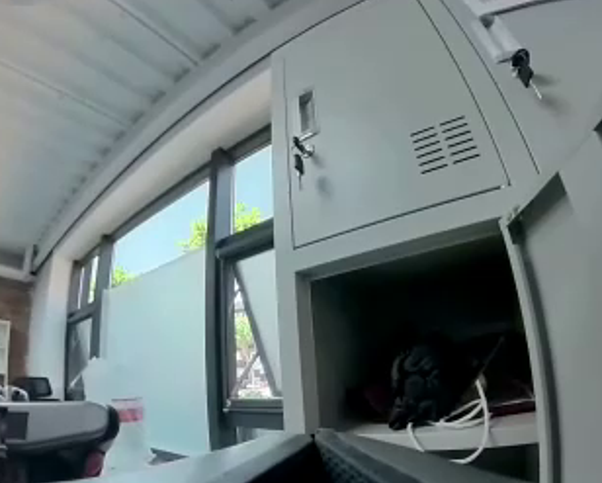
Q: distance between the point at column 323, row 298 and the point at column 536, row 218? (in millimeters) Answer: Approx. 265 mm.
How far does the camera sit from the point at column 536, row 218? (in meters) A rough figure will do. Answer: Approx. 0.21 m.
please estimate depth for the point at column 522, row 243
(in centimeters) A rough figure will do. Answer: Approx. 23 cm.
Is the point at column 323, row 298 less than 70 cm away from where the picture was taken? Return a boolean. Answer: True
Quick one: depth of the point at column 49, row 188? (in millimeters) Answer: Approx. 2313 mm.
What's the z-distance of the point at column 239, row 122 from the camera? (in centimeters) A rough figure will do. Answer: Approx. 167 cm.
